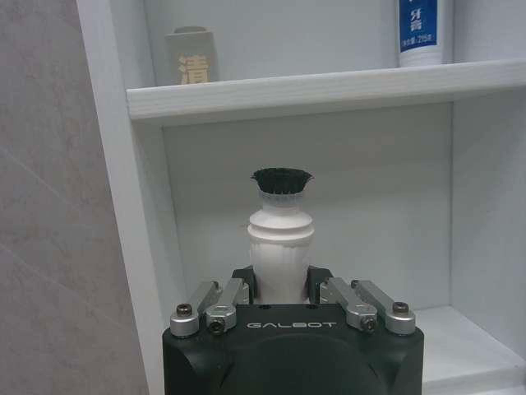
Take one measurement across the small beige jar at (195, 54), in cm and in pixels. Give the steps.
True size ~ 3.1 cm
Opposite edges: (168, 57), (215, 53)
Size in pixels = sqrt((215 - 168)**2 + (57 - 53)**2) = 47 px
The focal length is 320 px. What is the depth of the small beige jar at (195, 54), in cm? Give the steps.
Depth = focal length * true size / size in pixels = 320 * 3.1 / 47 = 21.1 cm
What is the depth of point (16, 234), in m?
0.27
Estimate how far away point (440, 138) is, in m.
0.28
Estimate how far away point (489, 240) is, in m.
0.25
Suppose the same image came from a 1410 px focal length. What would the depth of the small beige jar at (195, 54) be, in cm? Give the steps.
Depth = focal length * true size / size in pixels = 1410 * 3.1 / 47 = 93.0 cm
